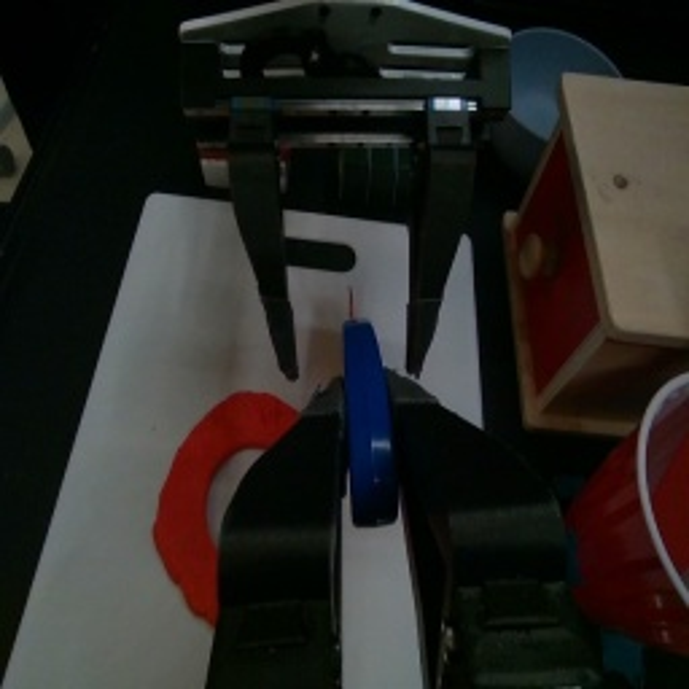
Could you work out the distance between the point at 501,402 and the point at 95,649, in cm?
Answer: About 28.9cm
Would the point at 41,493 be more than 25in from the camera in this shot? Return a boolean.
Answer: False
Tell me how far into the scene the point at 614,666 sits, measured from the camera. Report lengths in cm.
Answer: About 25.5cm
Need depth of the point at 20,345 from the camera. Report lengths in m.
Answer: About 0.307m
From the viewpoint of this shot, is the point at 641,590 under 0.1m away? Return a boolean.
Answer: False
